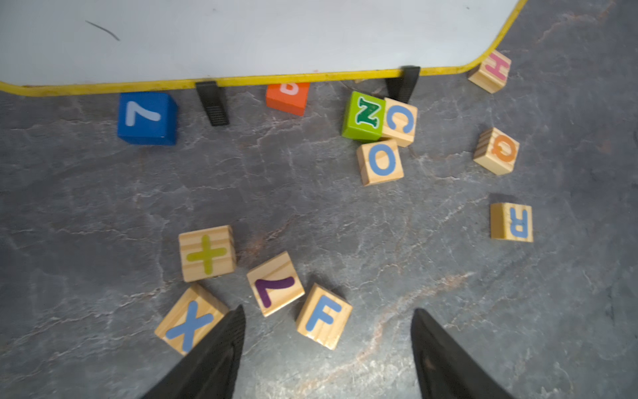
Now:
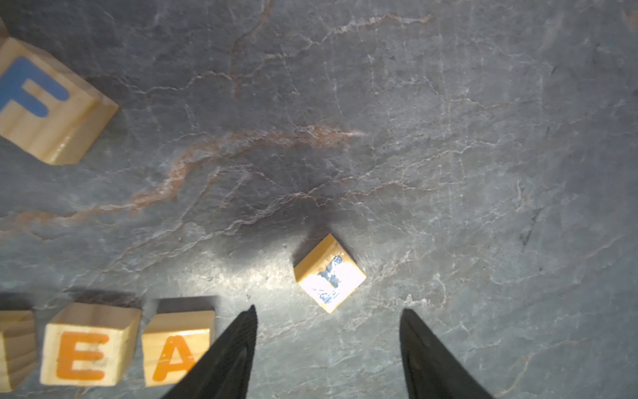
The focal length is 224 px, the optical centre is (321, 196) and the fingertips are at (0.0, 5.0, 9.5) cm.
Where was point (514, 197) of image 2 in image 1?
[586, 284]
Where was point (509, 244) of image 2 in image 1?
[600, 322]
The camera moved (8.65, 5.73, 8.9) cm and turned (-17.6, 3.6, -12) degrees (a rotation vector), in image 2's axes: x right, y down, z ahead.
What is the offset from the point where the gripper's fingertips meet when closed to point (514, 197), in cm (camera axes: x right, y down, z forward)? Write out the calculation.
In image 1: (586, 284)
Lens distortion: small, but non-square pixels can throw off triangulation
Depth ≈ 16.5 cm
Right of the camera = (x - centre x) · depth / focal length = (514 - 321) · 16.5 / 224 = 14.2 cm
Down from the camera = (y - centre y) · depth / focal length = (197 - 196) · 16.5 / 224 = 0.1 cm
From the fingertips = (right, down, depth) - fingertips = (14.2, 0.1, 16.5) - (0.0, 5.0, 9.5) = (14.2, -4.9, 7.0) cm
If I closed now, would that point be between the fingertips? no
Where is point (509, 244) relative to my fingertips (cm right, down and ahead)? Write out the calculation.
In image 1: (600, 322)
Lens distortion: small, but non-square pixels can throw off triangulation
Depth ≈ 17.3 cm
Right of the camera ≈ 14.5 cm
Down from the camera ≈ 3.5 cm
From the fingertips = (right, down, depth) - fingertips = (14.5, 3.5, 17.3) - (0.0, 5.0, 9.5) = (14.5, -1.5, 7.8) cm
If I closed now, would that point be between the fingertips? no
